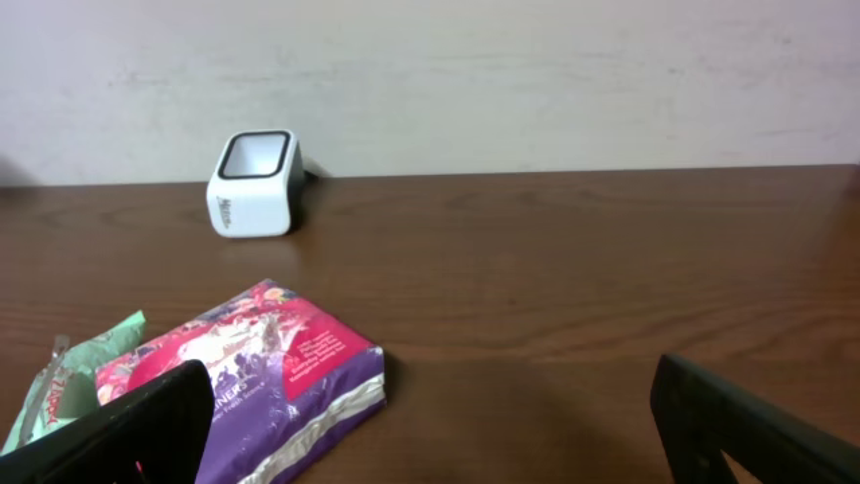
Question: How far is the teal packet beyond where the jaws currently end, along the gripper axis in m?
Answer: 0.113

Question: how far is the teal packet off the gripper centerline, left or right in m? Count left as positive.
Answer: +0.209

